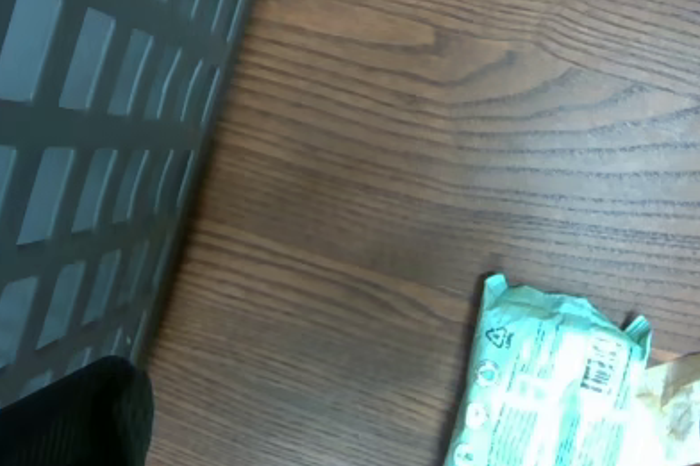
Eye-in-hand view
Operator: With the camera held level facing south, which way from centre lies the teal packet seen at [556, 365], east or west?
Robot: west
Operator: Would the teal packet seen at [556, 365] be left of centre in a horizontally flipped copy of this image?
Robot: yes
